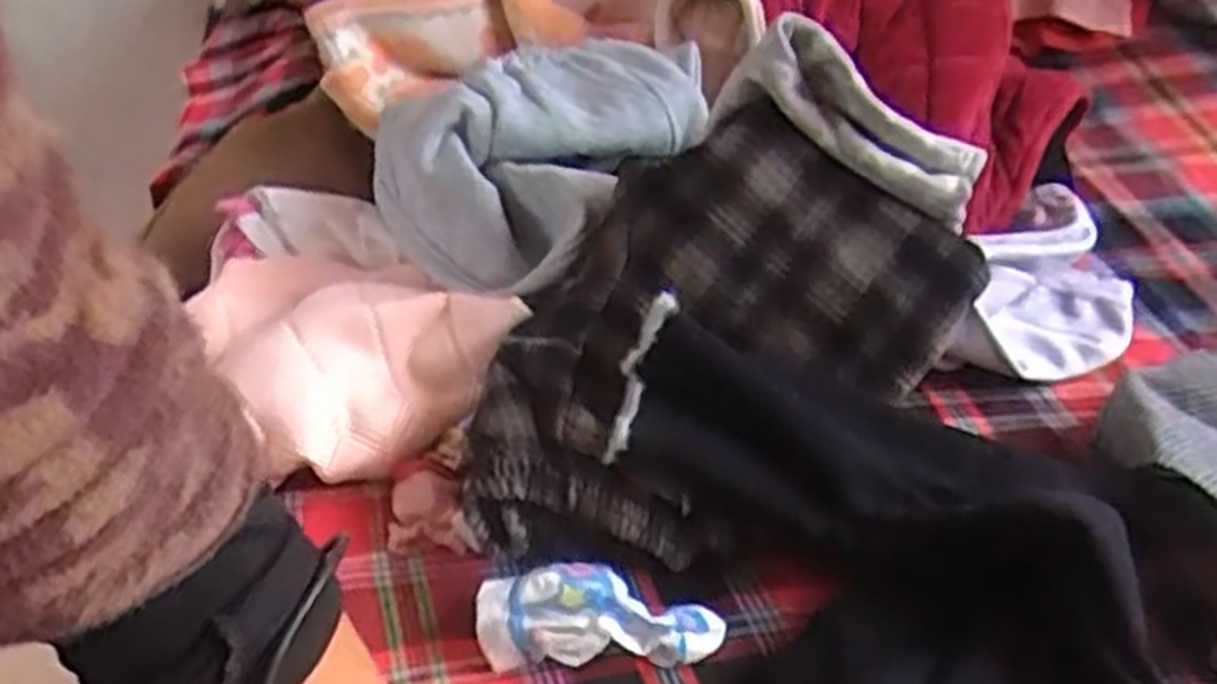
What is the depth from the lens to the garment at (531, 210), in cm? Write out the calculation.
Opposite edges: (378, 212), (700, 57)
Physical span across the view ≈ 29.7 cm
Span in the image = √((700 - 378)² + (212 - 57)²) = 357 px
Focal length ≈ 1050 px
Distance = focal length × physical span / span in the image = 1050 × 29.7 / 357 = 87.4 cm
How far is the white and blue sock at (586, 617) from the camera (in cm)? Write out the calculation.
Opposite edges: (474, 626), (725, 622)
Physical span across the view ≈ 15.4 cm
Span in the image = √((725 - 474)² + (626 - 622)²) = 251 px
Distance = focal length × physical span / span in the image = 1050 × 15.4 / 251 = 64.4 cm
